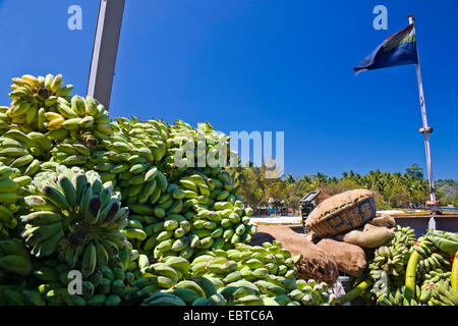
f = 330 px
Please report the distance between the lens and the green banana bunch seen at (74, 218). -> 1.21 m
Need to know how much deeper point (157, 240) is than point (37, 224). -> 0.55 m
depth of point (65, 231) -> 1.18 m
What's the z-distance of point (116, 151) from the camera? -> 1.73 m
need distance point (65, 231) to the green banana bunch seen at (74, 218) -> 0.05 m
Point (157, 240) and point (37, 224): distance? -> 0.65 m
